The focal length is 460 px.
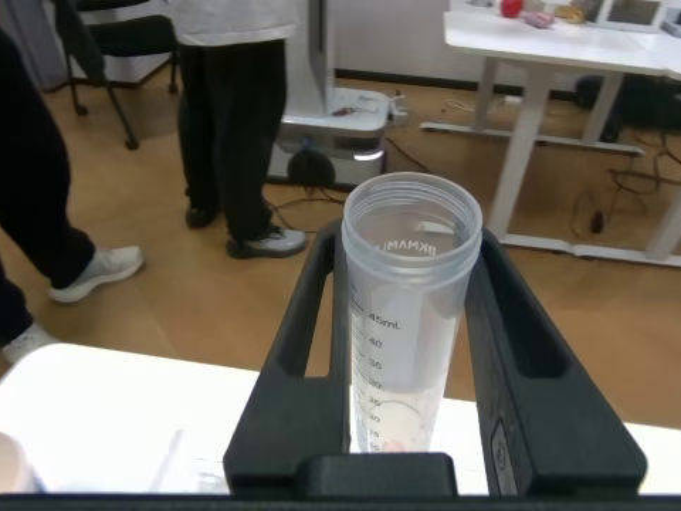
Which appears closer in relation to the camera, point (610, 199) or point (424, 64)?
point (610, 199)

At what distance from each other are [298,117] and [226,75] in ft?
2.148

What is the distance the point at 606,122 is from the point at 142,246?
2419mm

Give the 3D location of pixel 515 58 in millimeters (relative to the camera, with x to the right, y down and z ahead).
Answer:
(494, -553, 1257)

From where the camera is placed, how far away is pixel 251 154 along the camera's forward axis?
1.322 metres

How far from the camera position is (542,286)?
5.024ft

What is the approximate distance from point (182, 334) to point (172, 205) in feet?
2.241

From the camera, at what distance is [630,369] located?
1.276m

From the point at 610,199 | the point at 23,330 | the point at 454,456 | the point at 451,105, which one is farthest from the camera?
the point at 451,105

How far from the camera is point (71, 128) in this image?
2.331 m

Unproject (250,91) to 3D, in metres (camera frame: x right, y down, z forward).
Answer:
(-0.236, -0.432, 1.219)

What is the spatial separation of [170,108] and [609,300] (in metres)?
2.305

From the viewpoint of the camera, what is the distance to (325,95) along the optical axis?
180.6 cm

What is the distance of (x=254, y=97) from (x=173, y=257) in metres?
0.660

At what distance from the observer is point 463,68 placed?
9.712 feet

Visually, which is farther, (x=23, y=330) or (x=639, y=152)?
(x=639, y=152)

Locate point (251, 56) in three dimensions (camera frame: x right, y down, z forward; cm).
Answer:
(-22.3, -50.5, 116.9)

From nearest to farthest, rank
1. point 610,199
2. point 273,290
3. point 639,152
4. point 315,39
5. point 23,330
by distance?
point 23,330 → point 273,290 → point 315,39 → point 610,199 → point 639,152

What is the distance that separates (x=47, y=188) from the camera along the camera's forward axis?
1098 millimetres

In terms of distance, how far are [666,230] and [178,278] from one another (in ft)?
5.496

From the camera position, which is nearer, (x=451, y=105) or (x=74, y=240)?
(x=74, y=240)

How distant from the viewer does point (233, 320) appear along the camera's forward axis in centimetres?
138.8

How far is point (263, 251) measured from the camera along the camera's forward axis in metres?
1.578
